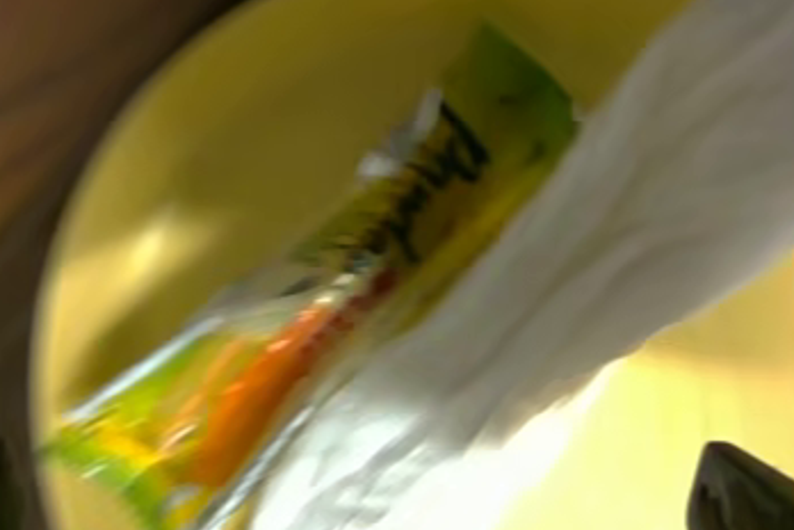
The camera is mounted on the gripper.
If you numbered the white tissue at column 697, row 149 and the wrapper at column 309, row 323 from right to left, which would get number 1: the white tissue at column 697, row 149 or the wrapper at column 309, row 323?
the white tissue
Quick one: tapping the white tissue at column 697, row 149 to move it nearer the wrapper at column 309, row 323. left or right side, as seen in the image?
right
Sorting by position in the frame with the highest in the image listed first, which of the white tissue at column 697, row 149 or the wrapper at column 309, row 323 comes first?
the white tissue
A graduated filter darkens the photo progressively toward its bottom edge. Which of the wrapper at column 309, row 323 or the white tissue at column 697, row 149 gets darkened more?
the wrapper
